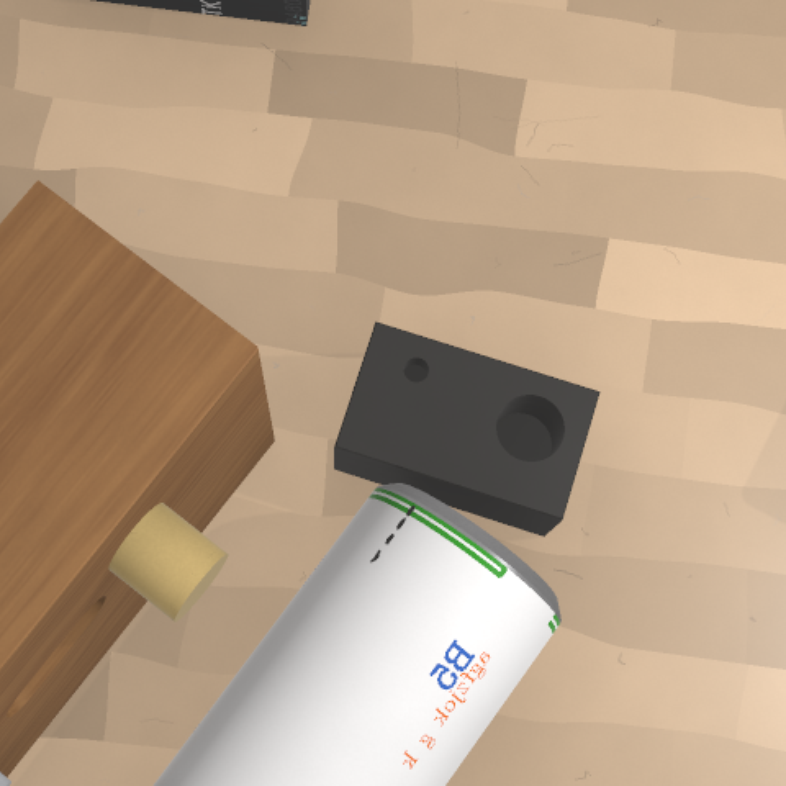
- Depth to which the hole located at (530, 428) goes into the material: 0.026 m
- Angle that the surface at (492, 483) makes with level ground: 0°
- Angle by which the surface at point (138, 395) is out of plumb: 90°
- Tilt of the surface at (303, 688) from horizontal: 26°
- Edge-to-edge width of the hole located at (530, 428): 0.020 m
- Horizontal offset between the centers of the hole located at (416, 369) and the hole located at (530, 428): 0.038 m
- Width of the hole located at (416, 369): 0.008 m
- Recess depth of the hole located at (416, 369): 0.009 m
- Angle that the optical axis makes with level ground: 77°
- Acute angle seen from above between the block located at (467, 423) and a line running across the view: 17°
